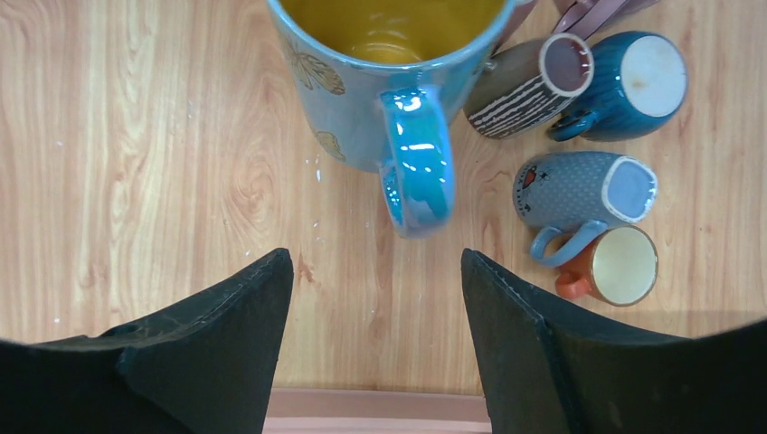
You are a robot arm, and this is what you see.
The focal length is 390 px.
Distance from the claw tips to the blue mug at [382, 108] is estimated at 5.8 centimeters.
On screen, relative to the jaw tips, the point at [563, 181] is higher.
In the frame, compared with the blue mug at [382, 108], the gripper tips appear lower.
